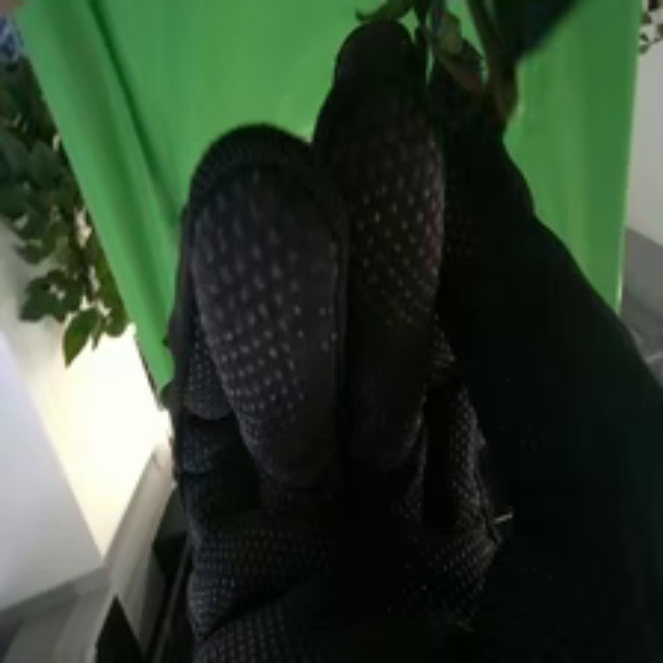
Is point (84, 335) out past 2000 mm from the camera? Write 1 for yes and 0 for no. 1
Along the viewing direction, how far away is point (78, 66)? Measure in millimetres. 1100
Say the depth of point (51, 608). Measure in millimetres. 2709
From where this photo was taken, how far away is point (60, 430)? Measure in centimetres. 245.7
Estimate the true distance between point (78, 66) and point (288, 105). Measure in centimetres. 69.8
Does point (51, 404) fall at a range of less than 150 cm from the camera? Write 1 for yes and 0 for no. 0
